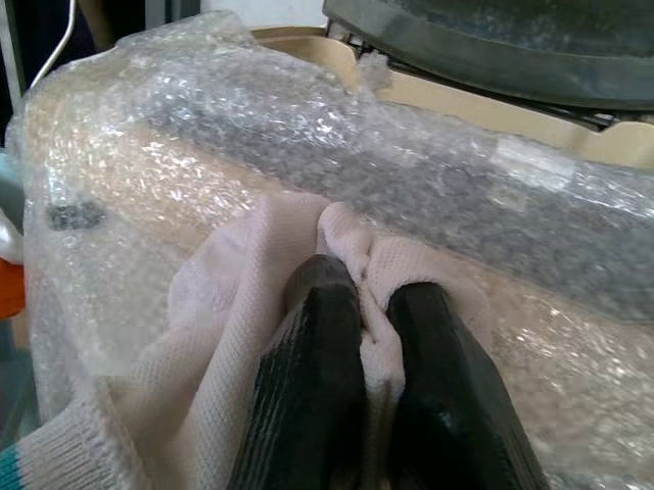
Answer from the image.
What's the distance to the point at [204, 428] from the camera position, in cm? The point at [204, 428] sits about 6.7 cm away.
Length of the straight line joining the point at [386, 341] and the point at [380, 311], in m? About 0.008 m.
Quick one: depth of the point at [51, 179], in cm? About 24.3 cm from the camera.
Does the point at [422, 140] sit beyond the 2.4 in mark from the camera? Yes.
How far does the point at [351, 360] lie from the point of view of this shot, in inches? Estimated at 2.3 in.
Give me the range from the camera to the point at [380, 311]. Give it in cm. That's 7.2 cm.
